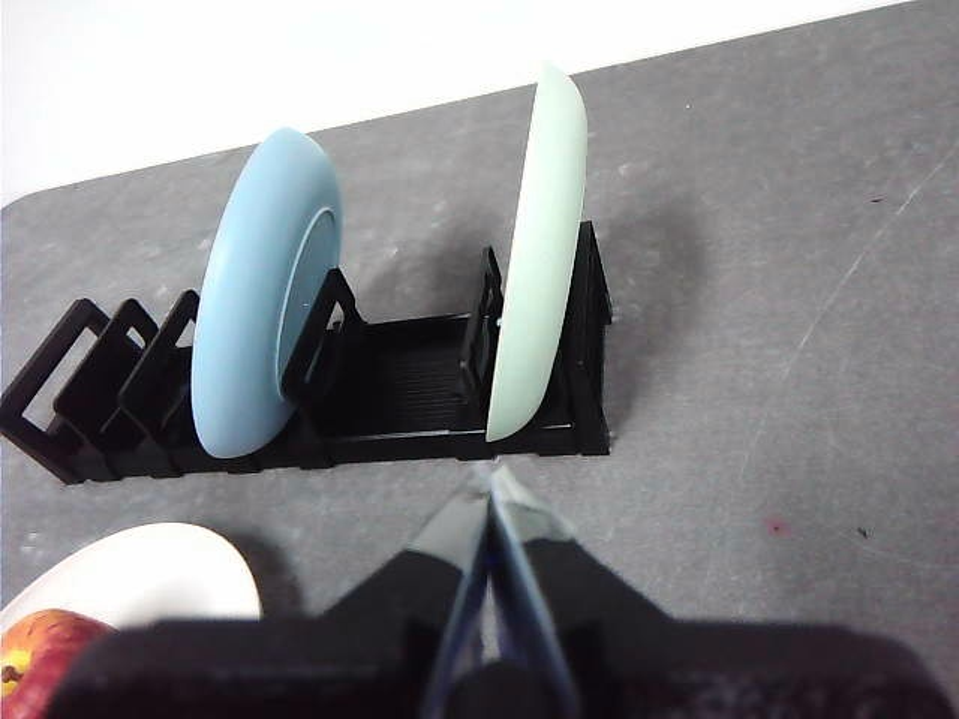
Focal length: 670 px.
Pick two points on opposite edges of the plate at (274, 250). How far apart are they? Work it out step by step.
Actual size ≈ 18.4 cm
Opposite edges: (214, 456), (309, 139)
Size in the image = √((309 - 214)² + (456 - 139)²) = 331 px
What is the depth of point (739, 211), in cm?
49.6
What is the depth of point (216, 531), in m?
0.43
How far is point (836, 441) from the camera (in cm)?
35.3
